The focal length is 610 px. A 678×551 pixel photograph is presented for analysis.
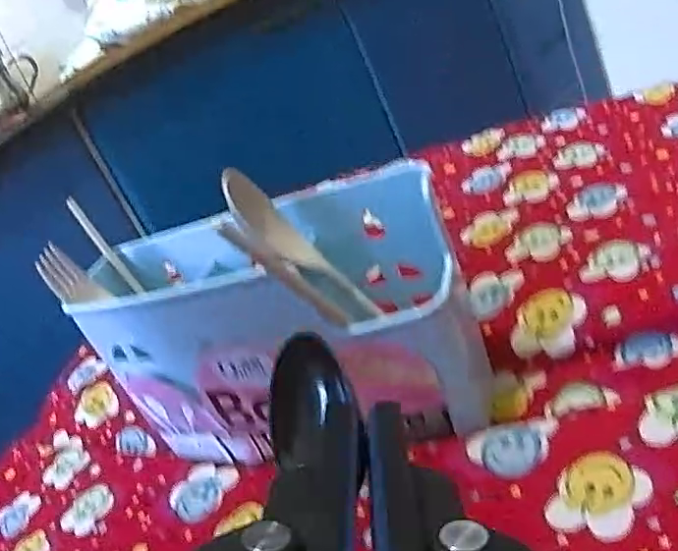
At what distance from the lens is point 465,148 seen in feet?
1.681

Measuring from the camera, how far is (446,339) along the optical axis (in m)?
0.244

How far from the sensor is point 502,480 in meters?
0.226

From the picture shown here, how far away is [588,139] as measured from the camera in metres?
0.432

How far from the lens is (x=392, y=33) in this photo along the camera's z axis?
1.008 meters

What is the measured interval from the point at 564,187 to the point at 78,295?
1.029 ft

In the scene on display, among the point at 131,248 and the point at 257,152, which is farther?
the point at 257,152

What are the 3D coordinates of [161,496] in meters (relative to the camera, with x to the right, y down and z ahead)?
(-0.098, 0.122, 0.307)

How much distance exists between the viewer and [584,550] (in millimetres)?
183

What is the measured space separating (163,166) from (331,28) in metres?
0.365

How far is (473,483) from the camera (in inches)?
9.14

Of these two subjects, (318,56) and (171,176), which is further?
(318,56)

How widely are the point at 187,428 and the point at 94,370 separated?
0.187m

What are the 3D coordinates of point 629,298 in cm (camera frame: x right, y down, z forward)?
(14.4, 1.2, 27.5)

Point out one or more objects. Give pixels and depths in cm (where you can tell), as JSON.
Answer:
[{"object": "black spoon", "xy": [314, 399]}, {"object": "caddy", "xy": [275, 292], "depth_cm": 23.5}]

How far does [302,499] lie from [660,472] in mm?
166

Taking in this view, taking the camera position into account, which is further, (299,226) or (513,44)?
(513,44)

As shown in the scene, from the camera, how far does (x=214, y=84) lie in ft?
2.715
